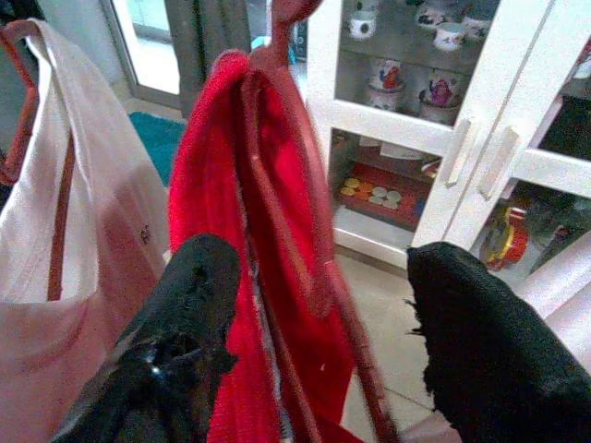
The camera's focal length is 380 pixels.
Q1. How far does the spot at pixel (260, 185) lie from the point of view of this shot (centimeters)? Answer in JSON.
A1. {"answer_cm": 15.1}

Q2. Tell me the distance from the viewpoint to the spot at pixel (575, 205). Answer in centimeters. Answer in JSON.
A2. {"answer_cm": 69.9}

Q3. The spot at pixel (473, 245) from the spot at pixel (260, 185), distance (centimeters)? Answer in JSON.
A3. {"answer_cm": 83.7}

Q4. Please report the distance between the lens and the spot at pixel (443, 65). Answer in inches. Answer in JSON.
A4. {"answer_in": 25.7}

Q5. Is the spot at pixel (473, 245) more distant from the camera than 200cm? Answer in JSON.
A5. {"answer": false}

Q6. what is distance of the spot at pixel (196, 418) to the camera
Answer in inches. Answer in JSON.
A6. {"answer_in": 2.4}

